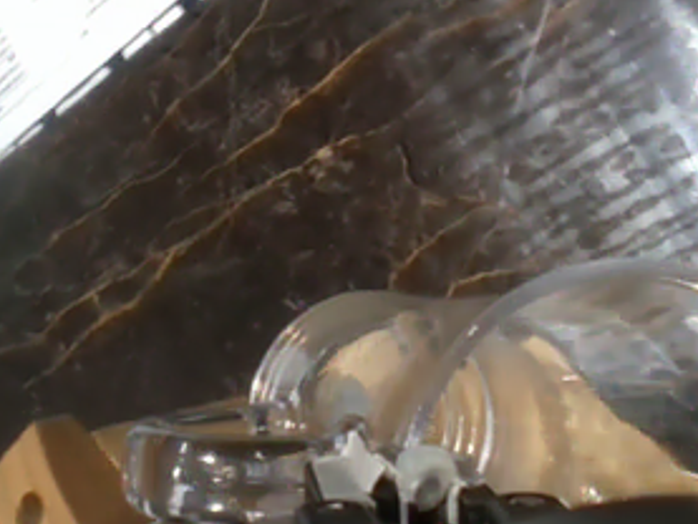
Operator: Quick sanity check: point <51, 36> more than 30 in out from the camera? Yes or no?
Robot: No
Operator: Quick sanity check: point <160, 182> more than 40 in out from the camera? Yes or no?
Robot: No
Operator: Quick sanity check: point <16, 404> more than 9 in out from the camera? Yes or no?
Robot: Yes
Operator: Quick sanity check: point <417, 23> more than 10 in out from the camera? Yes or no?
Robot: Yes
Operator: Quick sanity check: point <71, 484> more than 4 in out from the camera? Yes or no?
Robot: Yes
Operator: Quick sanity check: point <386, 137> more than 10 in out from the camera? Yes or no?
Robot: Yes
